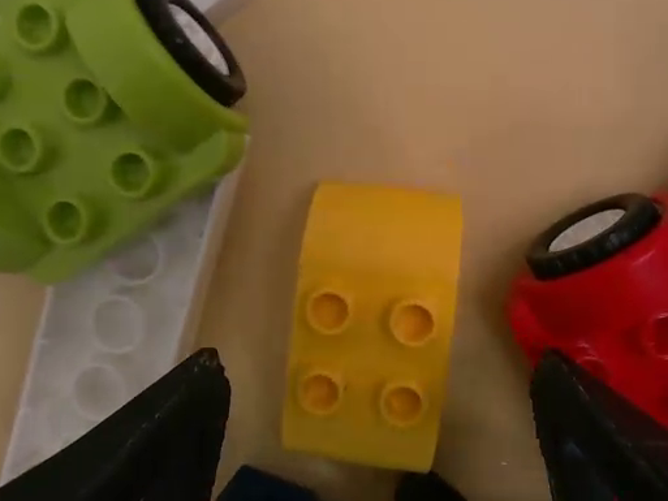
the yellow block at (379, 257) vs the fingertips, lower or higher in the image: Higher.
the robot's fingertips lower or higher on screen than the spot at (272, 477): Higher.
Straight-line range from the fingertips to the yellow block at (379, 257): 0.023 m.
